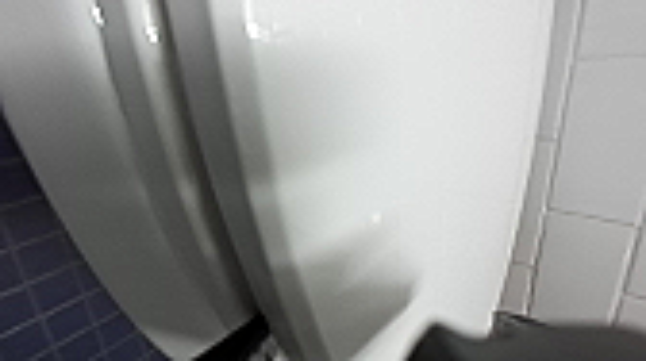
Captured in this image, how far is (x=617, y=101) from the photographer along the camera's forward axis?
317mm

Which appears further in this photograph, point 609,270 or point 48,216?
point 48,216

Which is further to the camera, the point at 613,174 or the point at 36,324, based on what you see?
the point at 36,324

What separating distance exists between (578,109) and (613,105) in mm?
26

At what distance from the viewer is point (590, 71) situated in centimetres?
32.5

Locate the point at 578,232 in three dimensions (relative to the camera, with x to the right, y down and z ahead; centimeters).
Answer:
(27.6, 4.4, 36.3)

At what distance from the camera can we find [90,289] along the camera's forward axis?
0.507 meters

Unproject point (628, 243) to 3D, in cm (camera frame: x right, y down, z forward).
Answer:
(30.6, 5.3, 33.7)

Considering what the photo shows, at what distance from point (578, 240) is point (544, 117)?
136 millimetres

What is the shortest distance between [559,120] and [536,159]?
4.5 cm

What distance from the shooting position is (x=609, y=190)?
1.106ft

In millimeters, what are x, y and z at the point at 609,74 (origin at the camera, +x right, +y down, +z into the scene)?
(269, -107, 316)

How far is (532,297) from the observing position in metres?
0.412

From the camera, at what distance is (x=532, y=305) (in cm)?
41.3

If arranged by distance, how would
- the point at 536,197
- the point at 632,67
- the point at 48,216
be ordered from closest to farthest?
1. the point at 632,67
2. the point at 536,197
3. the point at 48,216

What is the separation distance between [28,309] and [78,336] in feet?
0.270

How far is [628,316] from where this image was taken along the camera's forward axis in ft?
1.155

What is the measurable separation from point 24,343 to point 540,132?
681mm

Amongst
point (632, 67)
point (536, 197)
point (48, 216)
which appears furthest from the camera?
point (48, 216)

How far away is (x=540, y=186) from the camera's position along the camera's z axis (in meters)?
0.376

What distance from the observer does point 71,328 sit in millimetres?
492

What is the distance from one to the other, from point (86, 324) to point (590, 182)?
2.205ft

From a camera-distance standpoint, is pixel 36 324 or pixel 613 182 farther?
pixel 36 324
